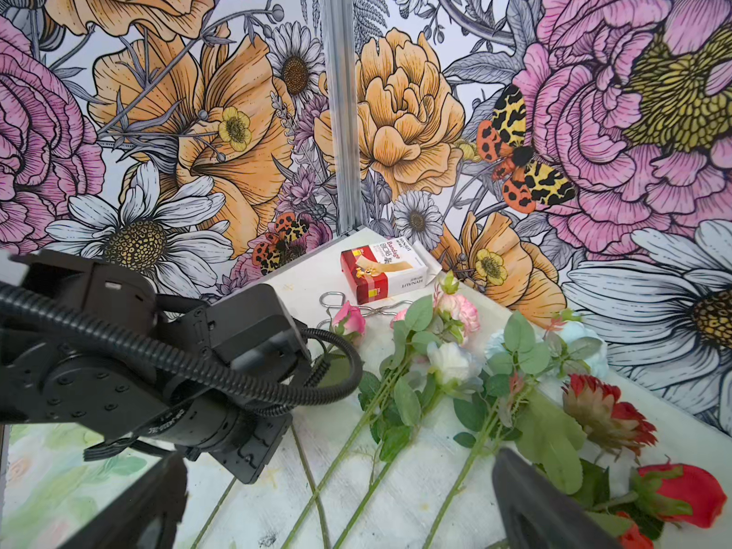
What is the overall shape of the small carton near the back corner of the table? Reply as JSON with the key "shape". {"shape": "rectangular box"}
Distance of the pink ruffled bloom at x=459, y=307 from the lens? about 44.0 cm
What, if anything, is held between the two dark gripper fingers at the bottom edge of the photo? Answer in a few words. Nothing, it's empty.
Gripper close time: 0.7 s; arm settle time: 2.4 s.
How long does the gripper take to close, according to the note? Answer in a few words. 0.7 s
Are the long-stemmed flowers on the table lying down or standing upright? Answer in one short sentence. The flowers are lying down on the table.
